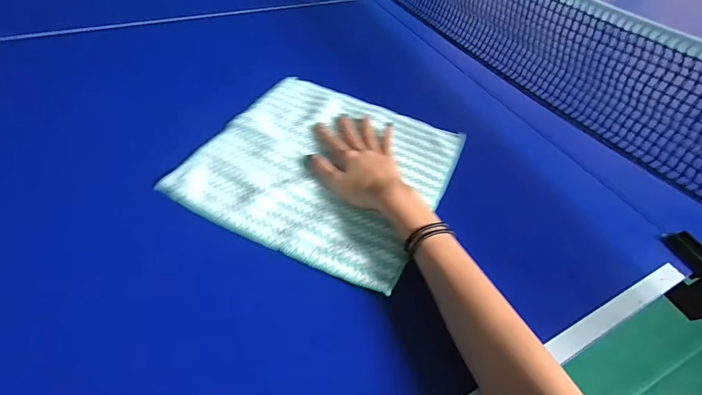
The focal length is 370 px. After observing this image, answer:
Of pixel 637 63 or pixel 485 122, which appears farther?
pixel 485 122

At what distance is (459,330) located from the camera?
1.061 feet

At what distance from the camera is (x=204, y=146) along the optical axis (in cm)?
46.4

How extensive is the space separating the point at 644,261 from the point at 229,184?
48.0 centimetres

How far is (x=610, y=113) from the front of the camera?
465 millimetres

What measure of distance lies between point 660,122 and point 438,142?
24.7 centimetres

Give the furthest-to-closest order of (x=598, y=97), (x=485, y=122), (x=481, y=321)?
(x=485, y=122) → (x=598, y=97) → (x=481, y=321)

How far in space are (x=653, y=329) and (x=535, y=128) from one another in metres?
0.86

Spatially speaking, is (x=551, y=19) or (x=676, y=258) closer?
(x=676, y=258)

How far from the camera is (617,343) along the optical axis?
106.8cm

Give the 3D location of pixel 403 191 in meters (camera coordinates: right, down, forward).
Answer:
(0.055, -0.007, 0.387)

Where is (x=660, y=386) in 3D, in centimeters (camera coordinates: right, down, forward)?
(85.4, 52.3, 103.0)

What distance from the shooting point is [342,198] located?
1.385 feet

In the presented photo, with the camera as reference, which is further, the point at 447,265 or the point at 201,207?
the point at 201,207

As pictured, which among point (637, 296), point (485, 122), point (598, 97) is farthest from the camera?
point (485, 122)

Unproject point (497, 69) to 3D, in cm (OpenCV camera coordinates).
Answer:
(23.1, -20.0, 58.6)

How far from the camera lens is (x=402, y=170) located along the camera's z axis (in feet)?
1.56

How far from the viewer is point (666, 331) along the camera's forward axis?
100.8 cm

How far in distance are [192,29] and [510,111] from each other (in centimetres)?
58.6

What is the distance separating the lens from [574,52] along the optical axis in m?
0.48

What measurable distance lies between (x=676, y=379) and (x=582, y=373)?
0.726 ft

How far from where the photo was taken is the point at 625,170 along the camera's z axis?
498mm

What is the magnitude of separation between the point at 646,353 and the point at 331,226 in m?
1.13
